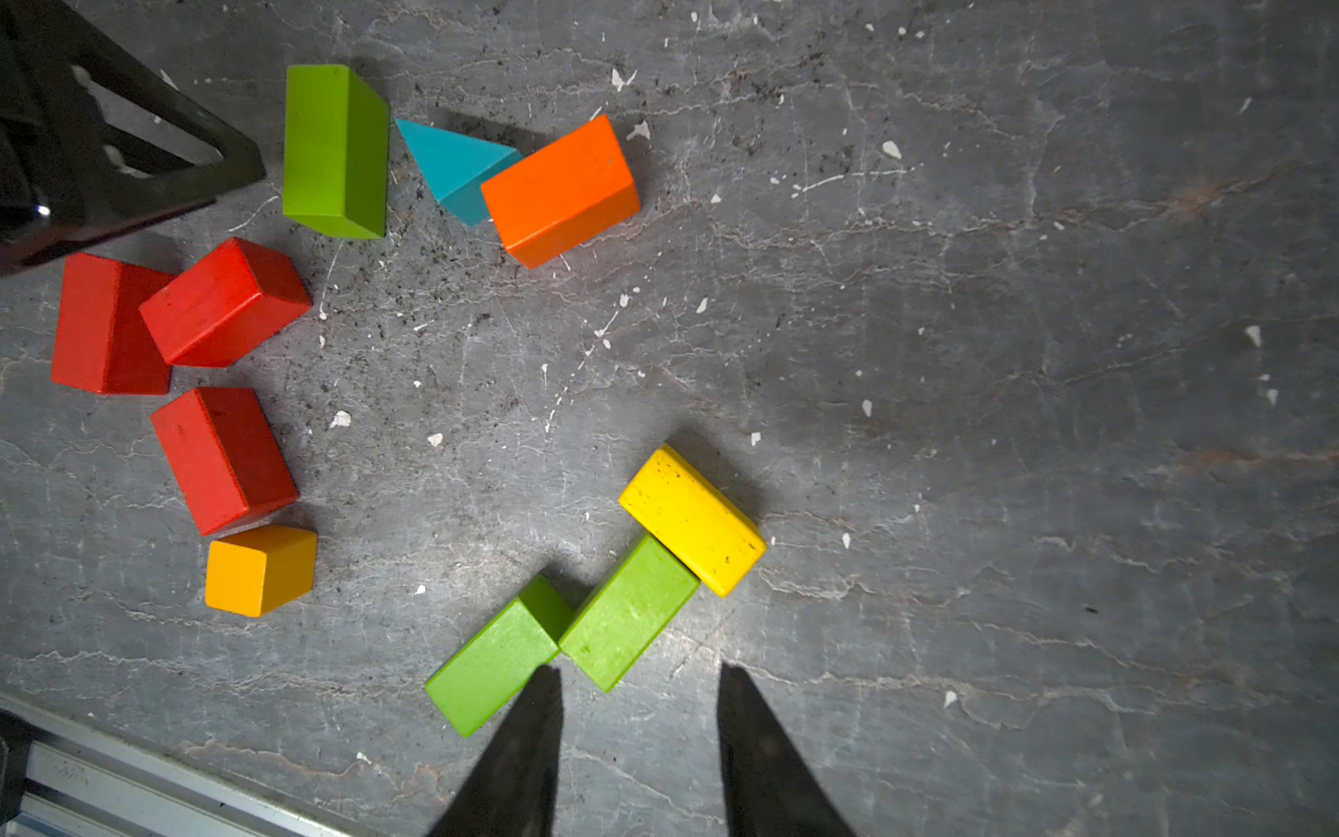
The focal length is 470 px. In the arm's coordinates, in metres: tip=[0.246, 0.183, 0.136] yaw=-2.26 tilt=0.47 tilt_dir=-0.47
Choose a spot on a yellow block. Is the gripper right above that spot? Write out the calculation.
Yellow block: pixel (676, 503)
Spot straight below the gripper: (678, 550)
Error right in the image ≈ 0.000 m
Error up in the image ≈ 0.018 m
Image right, in the arm's axes = (cos(yaw), sin(yaw)) = (cos(-2.26), sin(-2.26)) = (-0.636, -0.772)
Image up, in the arm's axes = (-sin(yaw), cos(yaw)) = (0.772, -0.636)
Move = error right × image right + error up × image up = 0.000 × (-0.636, -0.772) + 0.018 × (0.772, -0.636) = (0.014, -0.011) m
New position = tip + move = (0.246, 0.183) + (0.014, -0.011) = (0.260, 0.172) m
Length of the move = √(0.014² + (-0.011)²) = 0.018 m
Lined up (within 0.02 m)? 0.018 < 0.02, so yes
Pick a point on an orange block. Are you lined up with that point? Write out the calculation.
Orange block: pixel (565, 193)
Spot straight below the gripper: (678, 550)
Error right in the image ≈ -0.046 m
Error up in the image ≈ 0.136 m
Image right, in the arm's axes = (cos(yaw), sin(yaw)) = (cos(-2.26), sin(-2.26)) = (-0.636, -0.772)
Image up, in the arm's axes = (-sin(yaw), cos(yaw)) = (0.772, -0.636)
Move = error right × image right + error up × image up = -0.046 × (-0.636, -0.772) + 0.136 × (0.772, -0.636) = (0.134, -0.051) m
New position = tip + move = (0.246, 0.183) + (0.134, -0.051) = (0.380, 0.132) m
Length of the move = √(0.134² + (-0.051)²) = 0.143 m
Lined up (within 0.02 m)? 0.143 ≥ 0.02, so no
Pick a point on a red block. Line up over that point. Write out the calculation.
Red block: pixel (225, 306)
Spot straight below the gripper: (678, 550)
Error right in the image ≈ -0.204 m
Error up in the image ≈ 0.097 m
Image right, in the arm's axes = (cos(yaw), sin(yaw)) = (cos(-2.26), sin(-2.26)) = (-0.636, -0.772)
Image up, in the arm's axes = (-sin(yaw), cos(yaw)) = (0.772, -0.636)
Move = error right × image right + error up × image up = -0.204 × (-0.636, -0.772) + 0.097 × (0.772, -0.636) = (0.205, 0.096) m
New position = tip + move = (0.246, 0.183) + (0.205, 0.096) = (0.451, 0.279) m
Length of the move = √(0.205² + 0.096²) = 0.226 m
Lined up to begin with (within 0.02 m)? 0.226 ≥ 0.02, so no
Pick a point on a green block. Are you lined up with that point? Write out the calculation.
Green block: pixel (337, 123)
Spot straight below the gripper: (678, 550)
Error right in the image ≈ -0.146 m
Error up in the image ≈ 0.168 m
Image right, in the arm's axes = (cos(yaw), sin(yaw)) = (cos(-2.26), sin(-2.26)) = (-0.636, -0.772)
Image up, in the arm's axes = (-sin(yaw), cos(yaw)) = (0.772, -0.636)
Move = error right × image right + error up × image up = -0.146 × (-0.636, -0.772) + 0.168 × (0.772, -0.636) = (0.223, 0.006) m
New position = tip + move = (0.246, 0.183) + (0.223, 0.006) = (0.469, 0.189) m
Length of the move = √(0.223² + 0.006²) = 0.223 m
Lined up (within 0.02 m)? 0.223 ≥ 0.02, so no
